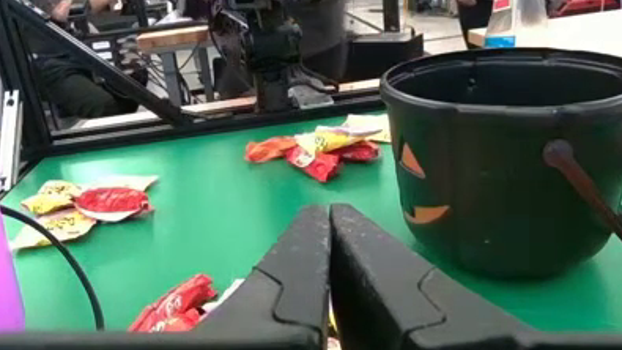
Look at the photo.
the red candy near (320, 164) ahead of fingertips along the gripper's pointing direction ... 41.9 centimeters
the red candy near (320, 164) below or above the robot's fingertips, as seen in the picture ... above
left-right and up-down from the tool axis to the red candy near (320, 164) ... right 3.6 centimeters, down 15.9 centimeters
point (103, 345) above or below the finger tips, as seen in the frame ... below
